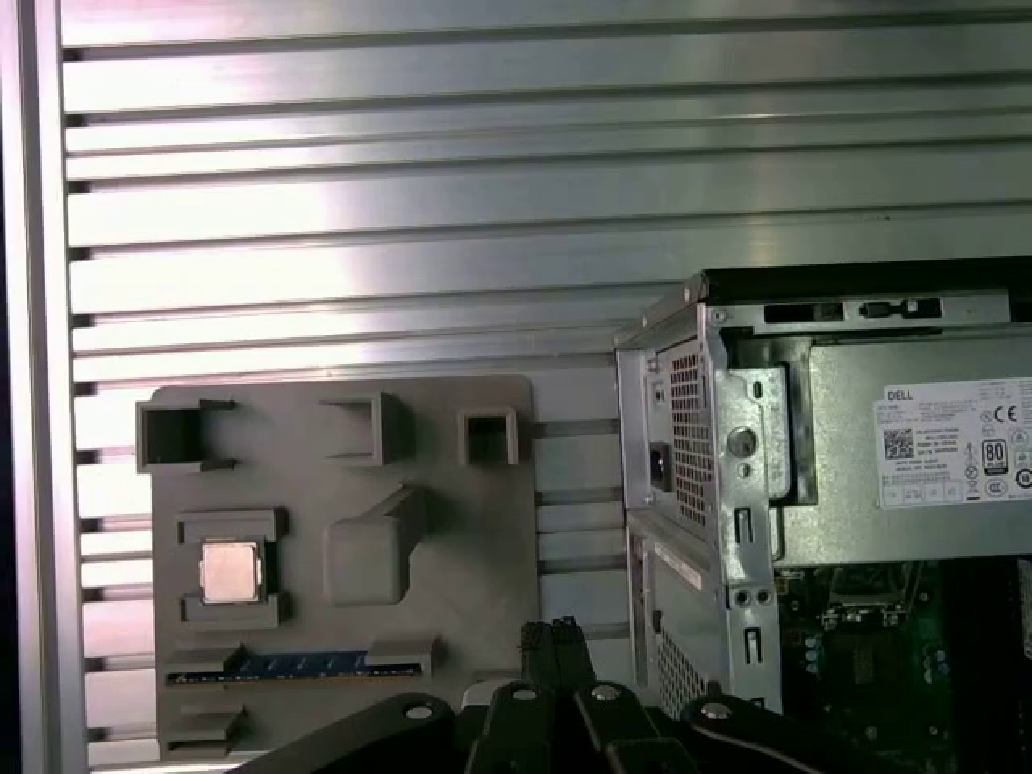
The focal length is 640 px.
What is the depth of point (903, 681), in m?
0.36
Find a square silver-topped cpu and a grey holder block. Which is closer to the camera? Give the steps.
Square silver-topped cpu: pixel (231, 565), depth ≈ 34.9 cm
Grey holder block: pixel (366, 549), depth ≈ 22.6 cm
Depths: 22.6 < 34.9
Closer: grey holder block
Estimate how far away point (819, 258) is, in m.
0.38
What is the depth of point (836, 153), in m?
0.39
